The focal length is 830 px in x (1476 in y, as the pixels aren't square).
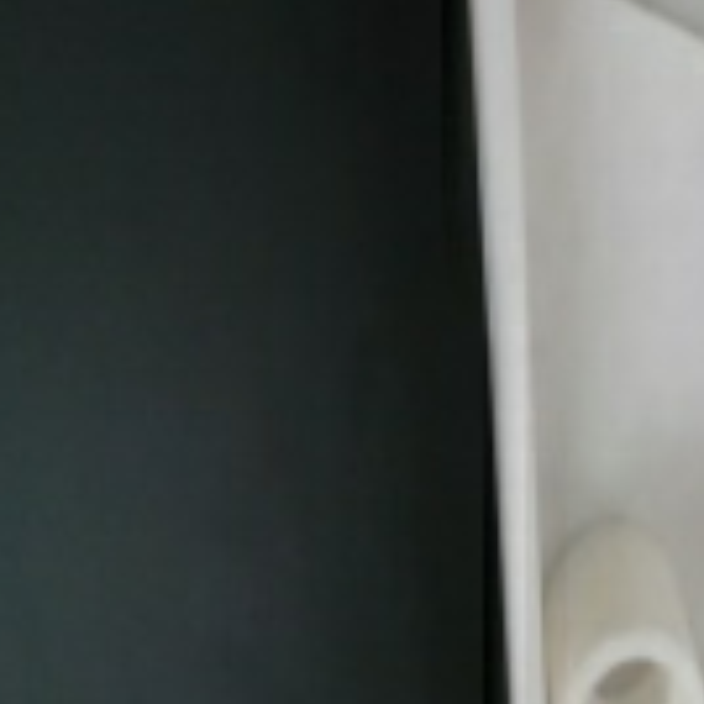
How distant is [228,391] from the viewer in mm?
197

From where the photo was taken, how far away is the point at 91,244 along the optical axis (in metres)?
0.191

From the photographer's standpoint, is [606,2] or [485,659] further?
[485,659]

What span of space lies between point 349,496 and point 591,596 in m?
0.059

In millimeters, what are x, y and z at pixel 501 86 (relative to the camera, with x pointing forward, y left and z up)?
(149, -27, 27)

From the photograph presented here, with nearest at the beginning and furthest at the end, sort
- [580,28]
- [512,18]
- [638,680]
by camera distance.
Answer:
[512,18]
[580,28]
[638,680]

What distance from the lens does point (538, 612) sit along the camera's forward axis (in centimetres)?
17.1

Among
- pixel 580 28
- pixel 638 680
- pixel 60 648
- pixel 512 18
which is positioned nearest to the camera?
pixel 512 18

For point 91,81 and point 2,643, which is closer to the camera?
point 91,81

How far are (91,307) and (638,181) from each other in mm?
122

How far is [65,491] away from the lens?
0.206 metres

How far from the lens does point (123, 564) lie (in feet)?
0.688

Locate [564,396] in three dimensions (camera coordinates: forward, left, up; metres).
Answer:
(0.187, -0.049, -0.006)

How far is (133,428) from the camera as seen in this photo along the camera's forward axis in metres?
0.201

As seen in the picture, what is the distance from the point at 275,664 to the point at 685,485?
105mm

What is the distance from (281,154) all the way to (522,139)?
5.2 centimetres

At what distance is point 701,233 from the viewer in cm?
17.6

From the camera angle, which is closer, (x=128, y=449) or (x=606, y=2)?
(x=606, y=2)

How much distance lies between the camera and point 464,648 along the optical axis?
0.208m

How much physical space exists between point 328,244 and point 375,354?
18 mm

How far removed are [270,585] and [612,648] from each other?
0.084m

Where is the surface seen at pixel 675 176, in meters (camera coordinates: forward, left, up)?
(0.173, -0.070, 0.022)

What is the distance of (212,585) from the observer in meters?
0.209
